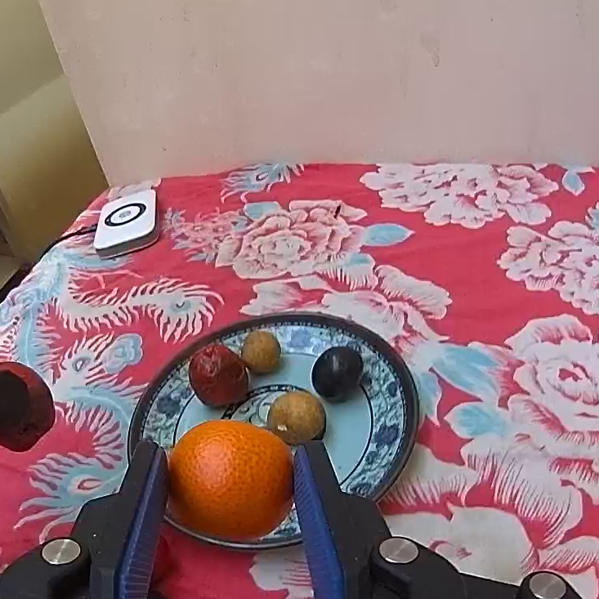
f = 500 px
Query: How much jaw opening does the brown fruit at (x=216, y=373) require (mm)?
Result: about 30 millimetres
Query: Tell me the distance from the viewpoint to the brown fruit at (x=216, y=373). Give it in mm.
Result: about 258 millimetres
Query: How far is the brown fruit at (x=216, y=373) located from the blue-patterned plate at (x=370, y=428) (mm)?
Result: about 83 millimetres
